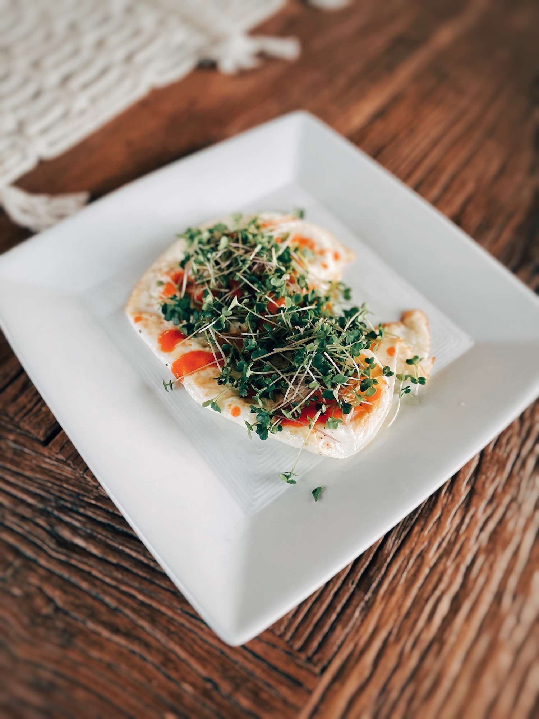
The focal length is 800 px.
Teleop here, how wide is the fried egg so I can set the jaws in centimetres?
Answer:
9.6cm.
Can the hand, opened 4cm, get around the pile of microgreens?
Answer:
Nope.
What does the orange sauce drip at (192, 362) measure lengthwise in centimetres?
Answer:
2.0cm.
